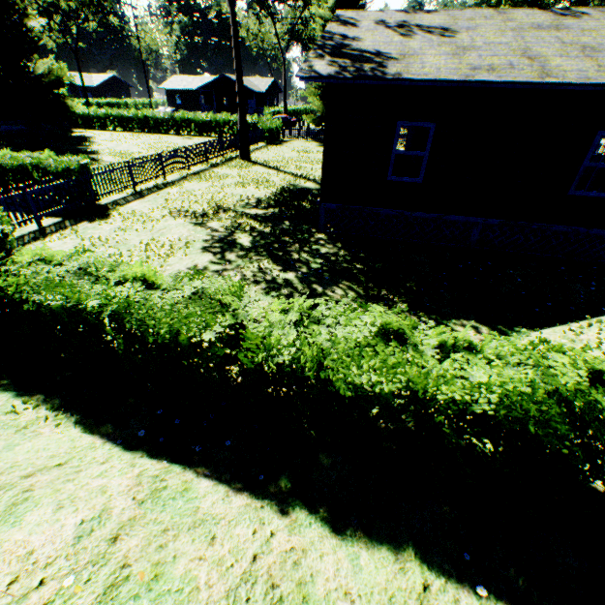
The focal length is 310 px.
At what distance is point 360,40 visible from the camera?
9.20 meters

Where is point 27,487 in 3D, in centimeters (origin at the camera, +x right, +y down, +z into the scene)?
(-262, 176, 294)

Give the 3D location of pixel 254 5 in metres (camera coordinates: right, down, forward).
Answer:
(-6.05, -37.06, 38.34)

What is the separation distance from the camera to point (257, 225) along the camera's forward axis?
11.5 meters

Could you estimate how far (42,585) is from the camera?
230 centimetres

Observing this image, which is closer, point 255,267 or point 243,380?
point 243,380

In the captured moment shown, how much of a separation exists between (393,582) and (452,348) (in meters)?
2.43

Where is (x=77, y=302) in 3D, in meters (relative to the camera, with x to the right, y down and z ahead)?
(-3.07, 0.00, 4.21)

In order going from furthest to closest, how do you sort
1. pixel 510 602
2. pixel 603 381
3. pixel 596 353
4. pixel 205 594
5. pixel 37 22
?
1. pixel 37 22
2. pixel 596 353
3. pixel 603 381
4. pixel 510 602
5. pixel 205 594

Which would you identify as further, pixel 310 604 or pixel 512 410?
pixel 512 410

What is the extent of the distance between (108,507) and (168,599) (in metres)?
1.07

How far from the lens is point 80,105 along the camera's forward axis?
102 ft

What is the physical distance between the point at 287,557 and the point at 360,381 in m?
1.79

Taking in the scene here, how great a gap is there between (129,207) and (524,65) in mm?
13645

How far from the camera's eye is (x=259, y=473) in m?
3.97

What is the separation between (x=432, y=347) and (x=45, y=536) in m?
4.10

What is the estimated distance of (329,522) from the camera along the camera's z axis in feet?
11.3

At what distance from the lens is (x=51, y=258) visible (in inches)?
201

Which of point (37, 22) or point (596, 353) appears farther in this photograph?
point (37, 22)

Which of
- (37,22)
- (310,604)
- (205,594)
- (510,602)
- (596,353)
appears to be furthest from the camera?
(37,22)

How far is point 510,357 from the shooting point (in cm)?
344

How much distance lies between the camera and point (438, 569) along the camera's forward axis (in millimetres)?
3189

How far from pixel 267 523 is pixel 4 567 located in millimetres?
2140
